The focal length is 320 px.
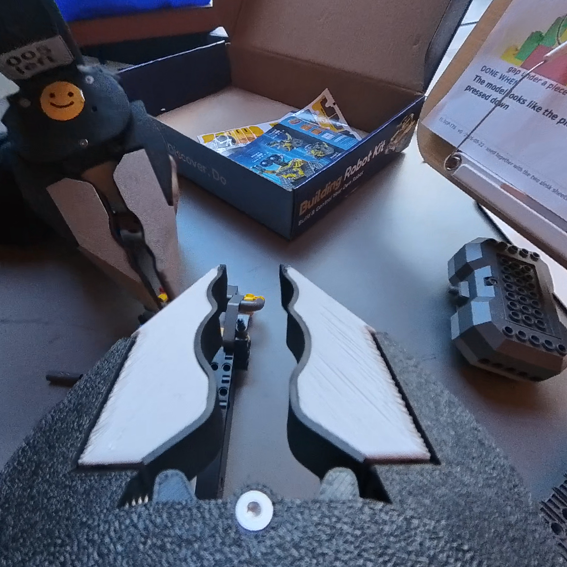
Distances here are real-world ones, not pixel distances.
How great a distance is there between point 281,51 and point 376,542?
1.814 feet

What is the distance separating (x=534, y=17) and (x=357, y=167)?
0.15 meters

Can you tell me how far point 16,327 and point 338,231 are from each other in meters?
0.29

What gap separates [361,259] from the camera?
0.30 metres

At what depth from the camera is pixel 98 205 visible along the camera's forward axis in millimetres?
191

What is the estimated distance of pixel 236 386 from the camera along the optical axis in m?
0.22

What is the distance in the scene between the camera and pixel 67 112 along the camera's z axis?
0.627ft

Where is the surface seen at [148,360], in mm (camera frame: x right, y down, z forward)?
(-36, 21, 82)

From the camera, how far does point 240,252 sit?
302mm

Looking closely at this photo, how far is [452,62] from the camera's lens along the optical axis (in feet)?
0.95

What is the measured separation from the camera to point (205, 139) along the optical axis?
1.390 ft

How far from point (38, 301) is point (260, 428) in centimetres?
21.5

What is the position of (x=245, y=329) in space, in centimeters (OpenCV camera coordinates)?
(-2.6, 3.1, 20.9)

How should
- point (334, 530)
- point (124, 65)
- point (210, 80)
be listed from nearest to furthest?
1. point (334, 530)
2. point (210, 80)
3. point (124, 65)

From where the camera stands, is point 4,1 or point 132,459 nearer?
point 132,459

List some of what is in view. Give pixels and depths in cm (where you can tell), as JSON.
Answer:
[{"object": "open blue box", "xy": [288, 167], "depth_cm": 38.1}, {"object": "sheet", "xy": [539, 104], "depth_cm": 24.0}, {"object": "black block", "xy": [223, 372]}]

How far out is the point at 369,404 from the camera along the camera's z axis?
0.07m
